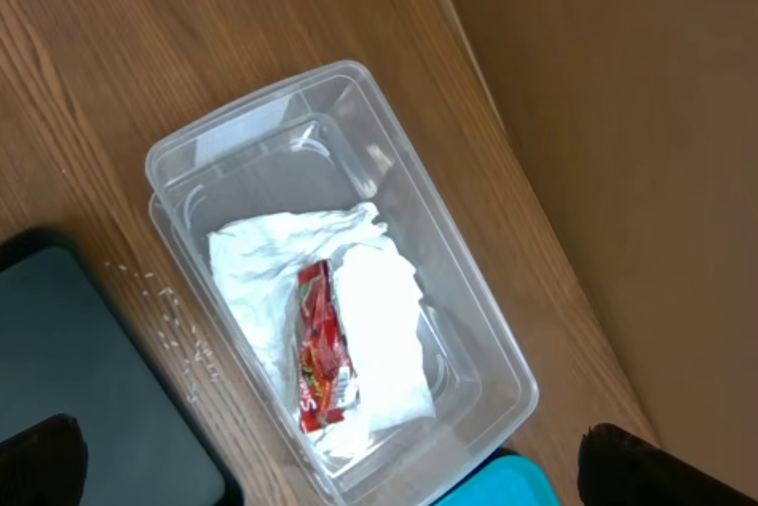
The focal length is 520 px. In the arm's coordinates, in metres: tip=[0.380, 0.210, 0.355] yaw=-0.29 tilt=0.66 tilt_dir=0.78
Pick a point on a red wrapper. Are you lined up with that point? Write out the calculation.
Red wrapper: pixel (327, 382)
Spot straight below the gripper: (183, 348)
Offset right in the picture ~ 0.106 m
Offset up in the picture ~ -0.025 m
Picture right, in the arm's axes = (cos(yaw), sin(yaw)) = (cos(-0.29), sin(-0.29)) = (0.958, -0.286)
Picture up, in the arm's axes = (-sin(yaw), cos(yaw)) = (0.286, 0.958)
Move = offset right * picture right + offset up * picture up = 0.106 * (0.958, -0.286) + (-0.025) * (0.286, 0.958) = (0.094, -0.054) m
Goal = tip + move = (0.380, 0.210) + (0.094, -0.054) = (0.474, 0.156) m
Distance to move = sqrt(0.094**2 + (-0.054)**2) = 0.108 m
Lined up (within 0.02 m)? 0.108 >= 0.02, so no
